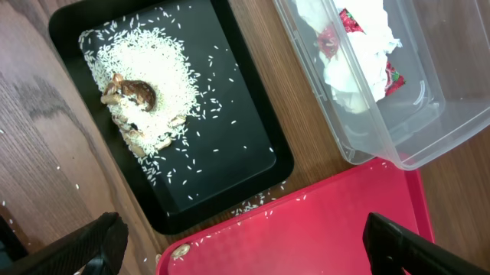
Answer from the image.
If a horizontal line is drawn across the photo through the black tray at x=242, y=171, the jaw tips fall below it.
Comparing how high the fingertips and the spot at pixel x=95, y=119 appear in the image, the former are lower.
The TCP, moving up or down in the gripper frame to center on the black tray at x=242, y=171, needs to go 11.8 cm down.
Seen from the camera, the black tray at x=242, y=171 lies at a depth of 34.0 cm.
